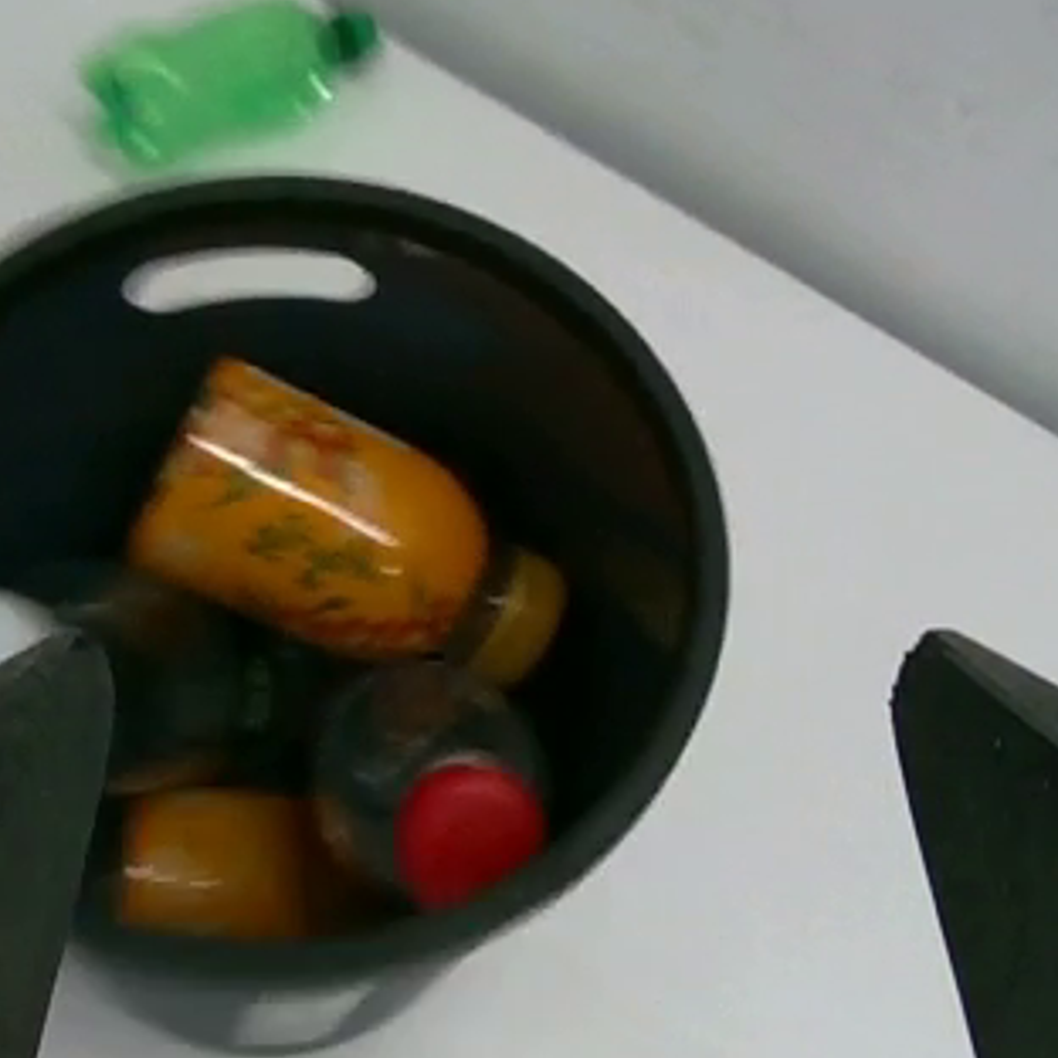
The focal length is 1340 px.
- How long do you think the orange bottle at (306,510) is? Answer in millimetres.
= 115
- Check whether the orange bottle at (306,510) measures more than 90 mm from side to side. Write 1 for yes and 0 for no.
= 0
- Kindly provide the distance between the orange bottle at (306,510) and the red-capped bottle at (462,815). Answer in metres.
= 0.097
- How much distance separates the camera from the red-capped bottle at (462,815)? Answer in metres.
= 0.304
